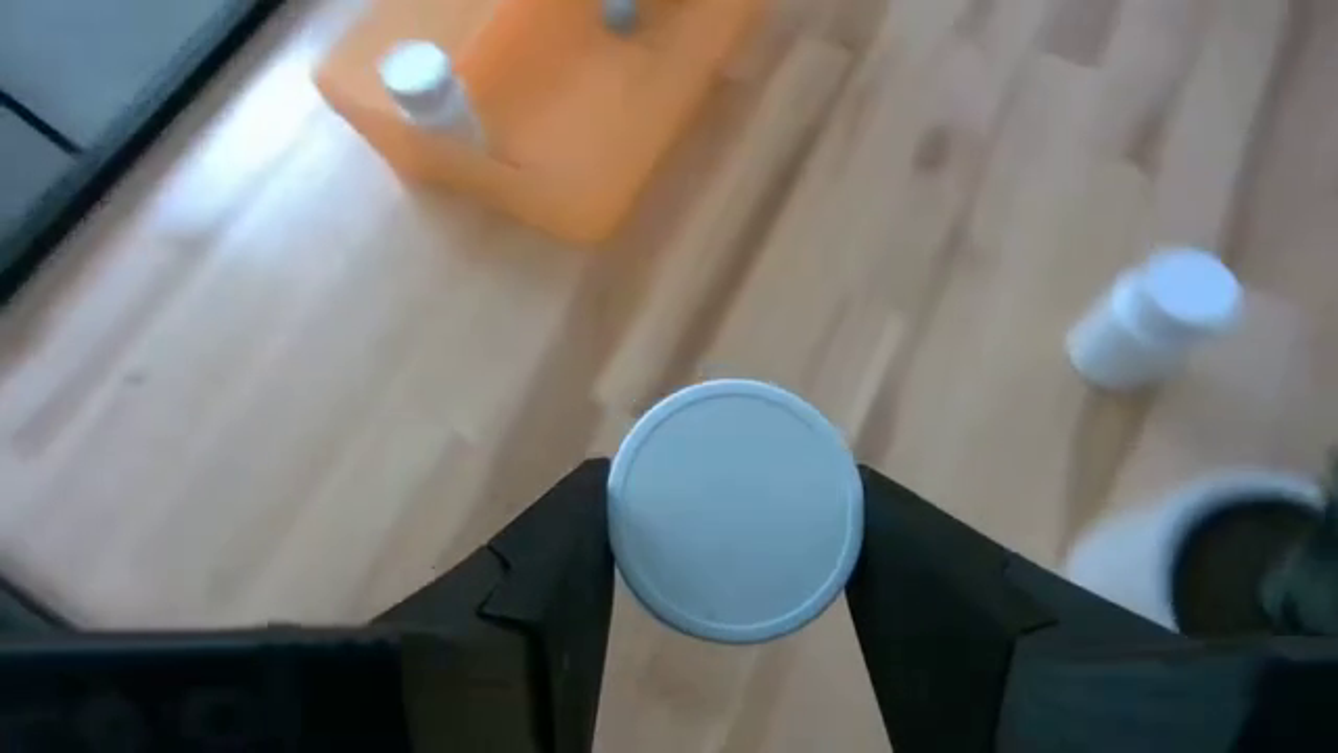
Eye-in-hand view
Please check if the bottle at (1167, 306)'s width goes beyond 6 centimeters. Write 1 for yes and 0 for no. 0
